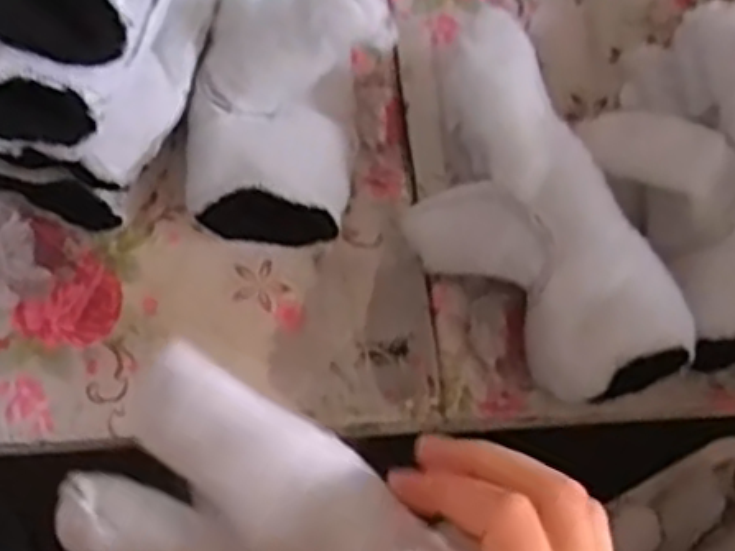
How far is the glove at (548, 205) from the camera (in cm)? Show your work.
Endpoints: (467, 18), (678, 372)
Actual size ≈ 24.8 cm
Apparent size = √((678 − 467)² + (372 − 18)²) = 412 px
Focal length ≈ 930 px
Depth = focal length × actual size ÷ apparent size = 930 × 24.8 ÷ 412 = 56.0 cm
